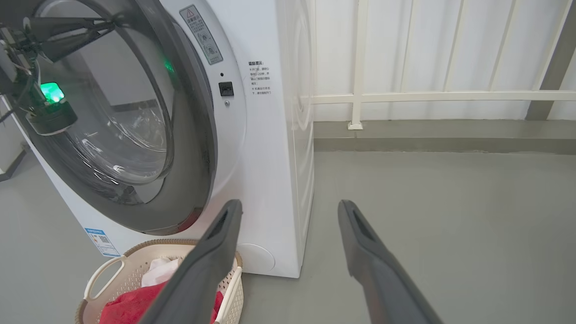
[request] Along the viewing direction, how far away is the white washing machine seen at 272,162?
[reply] The depth is 16.7 inches.
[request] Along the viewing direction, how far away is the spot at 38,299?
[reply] The depth is 22.4 inches.
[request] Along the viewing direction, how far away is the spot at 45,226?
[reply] The depth is 34.0 inches.
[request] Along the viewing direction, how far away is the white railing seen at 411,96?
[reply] The depth is 47.6 inches.
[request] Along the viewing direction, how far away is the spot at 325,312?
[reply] The depth is 19.7 inches.
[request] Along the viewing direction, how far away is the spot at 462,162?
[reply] The depth is 41.4 inches.
